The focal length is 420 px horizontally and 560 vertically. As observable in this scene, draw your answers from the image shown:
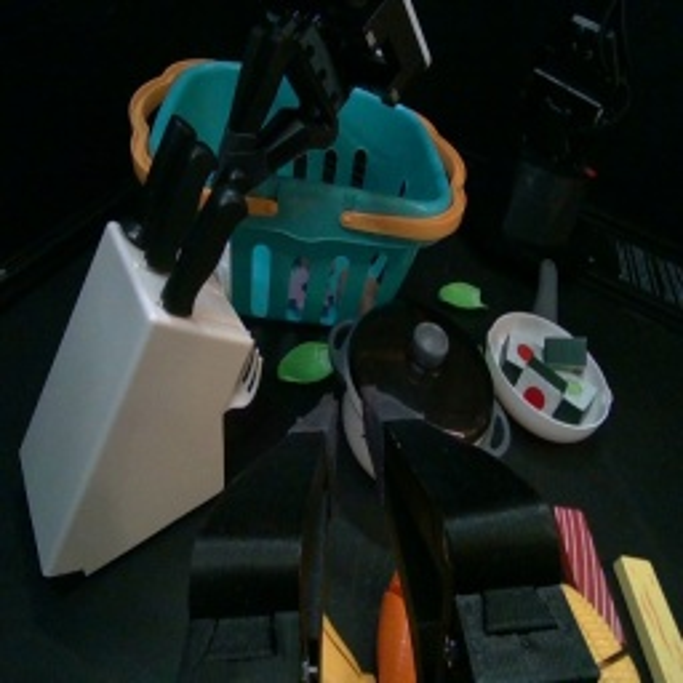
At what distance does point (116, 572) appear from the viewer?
10.89 inches

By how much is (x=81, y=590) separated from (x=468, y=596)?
0.940 ft

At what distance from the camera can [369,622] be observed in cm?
28.7

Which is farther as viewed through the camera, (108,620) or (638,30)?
(638,30)

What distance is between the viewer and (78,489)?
0.244 m

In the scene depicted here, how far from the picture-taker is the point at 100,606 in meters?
0.264

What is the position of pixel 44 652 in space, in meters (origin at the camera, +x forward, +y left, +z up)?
(0.245, 0.177, -0.136)

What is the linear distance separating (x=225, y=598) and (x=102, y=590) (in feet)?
0.846

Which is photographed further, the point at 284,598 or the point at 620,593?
the point at 620,593

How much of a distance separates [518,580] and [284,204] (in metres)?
0.305

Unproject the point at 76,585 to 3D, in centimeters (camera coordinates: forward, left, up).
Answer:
(26.8, 17.3, -11.7)

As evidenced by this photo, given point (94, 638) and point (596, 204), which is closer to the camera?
point (94, 638)

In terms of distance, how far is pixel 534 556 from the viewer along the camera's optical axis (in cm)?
7.1

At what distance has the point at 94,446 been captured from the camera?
0.238m

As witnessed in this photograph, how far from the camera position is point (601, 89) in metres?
0.544

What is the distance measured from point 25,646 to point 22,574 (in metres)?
0.036

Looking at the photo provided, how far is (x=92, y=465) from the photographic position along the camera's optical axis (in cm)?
24.0
